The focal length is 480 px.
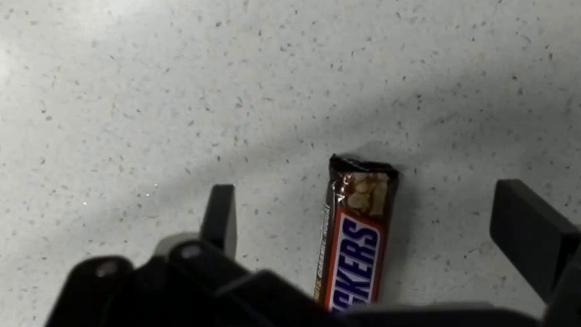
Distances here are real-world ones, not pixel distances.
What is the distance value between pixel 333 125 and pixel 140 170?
0.10 m

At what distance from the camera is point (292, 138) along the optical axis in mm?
242

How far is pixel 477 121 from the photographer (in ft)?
0.78

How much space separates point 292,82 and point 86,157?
0.12 metres

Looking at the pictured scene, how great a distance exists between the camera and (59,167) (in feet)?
0.82

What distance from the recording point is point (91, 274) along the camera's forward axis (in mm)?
104

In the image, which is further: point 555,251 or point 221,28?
point 221,28

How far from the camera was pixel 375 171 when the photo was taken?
22.5 cm

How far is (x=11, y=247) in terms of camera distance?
26.1 cm

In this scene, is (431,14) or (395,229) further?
(395,229)

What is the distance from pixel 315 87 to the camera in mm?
236

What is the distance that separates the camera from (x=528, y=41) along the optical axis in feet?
0.75

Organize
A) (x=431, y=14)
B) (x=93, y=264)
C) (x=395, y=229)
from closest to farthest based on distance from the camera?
1. (x=93, y=264)
2. (x=431, y=14)
3. (x=395, y=229)

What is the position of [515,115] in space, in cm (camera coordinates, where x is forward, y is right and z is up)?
(23.6, 10.9, 2.4)

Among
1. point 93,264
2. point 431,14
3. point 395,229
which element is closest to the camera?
point 93,264

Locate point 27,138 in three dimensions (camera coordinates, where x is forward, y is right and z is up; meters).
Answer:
(0.246, -0.138, 0.013)

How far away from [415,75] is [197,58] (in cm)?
10.7

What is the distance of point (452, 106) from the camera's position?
236mm

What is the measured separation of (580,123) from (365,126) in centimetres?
10.3

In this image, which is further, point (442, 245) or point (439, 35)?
point (442, 245)

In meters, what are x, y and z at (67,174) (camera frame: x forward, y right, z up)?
(0.250, -0.118, -0.006)

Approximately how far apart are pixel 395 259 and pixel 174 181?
123 mm

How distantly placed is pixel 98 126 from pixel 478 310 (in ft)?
0.68
